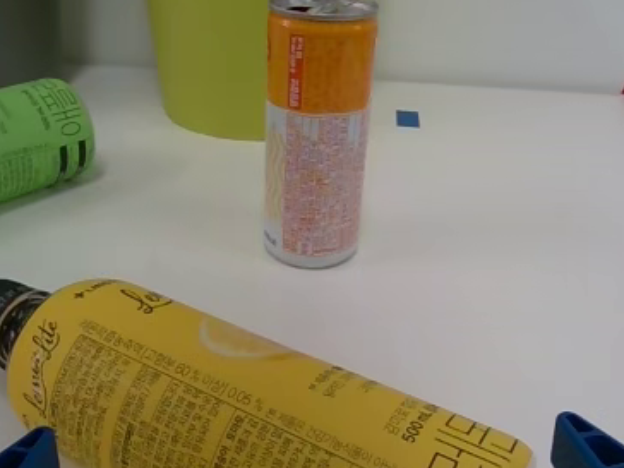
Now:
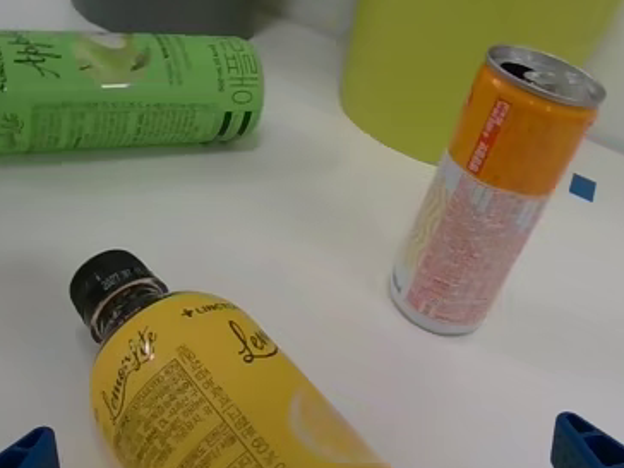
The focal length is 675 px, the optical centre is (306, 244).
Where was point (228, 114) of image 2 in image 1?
[63, 148]
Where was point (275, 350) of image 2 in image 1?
[170, 300]
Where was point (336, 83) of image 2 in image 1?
[159, 102]
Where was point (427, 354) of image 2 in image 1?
[319, 287]
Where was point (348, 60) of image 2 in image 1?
[161, 75]
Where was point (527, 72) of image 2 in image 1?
[309, 10]
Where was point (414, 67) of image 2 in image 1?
[221, 58]
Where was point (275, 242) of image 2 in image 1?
[148, 245]
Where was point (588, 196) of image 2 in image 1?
[415, 123]
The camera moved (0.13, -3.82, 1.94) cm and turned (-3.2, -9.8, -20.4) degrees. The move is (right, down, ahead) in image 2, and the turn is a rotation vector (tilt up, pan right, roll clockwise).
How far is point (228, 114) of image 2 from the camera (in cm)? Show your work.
In image 1: (63, 148)
Lens distortion: small
Without the rotation = (63, 148) rotated by (3.2, 9.8, 20.4) degrees = (236, 58)
Parallax in y = 58 − 114 = -56 px
Pixels from centre = 58 − 244 = -186 px
Depth = (focal length × move down − pixels from centre × move ahead) / parallax = (675 × (-3.82) − (-186) × 1.94) / (-56) = (-2578.5 − (-360.84)) / (-56) = -2217.66 / (-56) = 39.6 cm
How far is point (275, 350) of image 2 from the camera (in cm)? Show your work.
In image 1: (170, 300)
Lens distortion: small
Without the rotation = (170, 300) rotated by (3.2, 9.8, 20.4) degrees = (281, 232)
Parallax in y = 232 − 350 = -118 px
Pixels from centre = 232 − 244 = -12 px
Depth = (focal length × move down − pixels from centre × move ahead) / parallax = (675 × (-3.82) − (-12) × 1.94) / (-118) = (-2578.5 − (-23.28)) / (-118) = -2555.22 / (-118) = 21.7 cm
